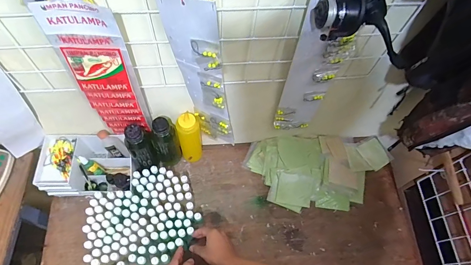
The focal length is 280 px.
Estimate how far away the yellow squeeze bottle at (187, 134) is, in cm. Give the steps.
Endpoints: (184, 112), (196, 161)
True size ≈ 14.0 cm
Apparent size = √((196 − 184)² + (161 − 112)²) = 50 px
Depth = focal length × true size ÷ apparent size = 280 × 14.0 ÷ 50 = 78.4 cm
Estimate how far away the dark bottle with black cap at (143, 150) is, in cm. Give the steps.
Endpoints: (133, 123), (149, 169)
True size ≈ 13.1 cm
Apparent size = √((149 − 133)² + (169 − 123)²) = 49 px
Depth = focal length × true size ÷ apparent size = 280 × 13.1 ÷ 49 = 74.9 cm
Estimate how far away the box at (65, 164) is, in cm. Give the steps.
Endpoints: (35, 168), (132, 168)
True size ≈ 26.7 cm
Apparent size = 132 − 35 = 97 px
Depth = focal length × true size ÷ apparent size = 280 × 26.7 ÷ 97 = 77.1 cm
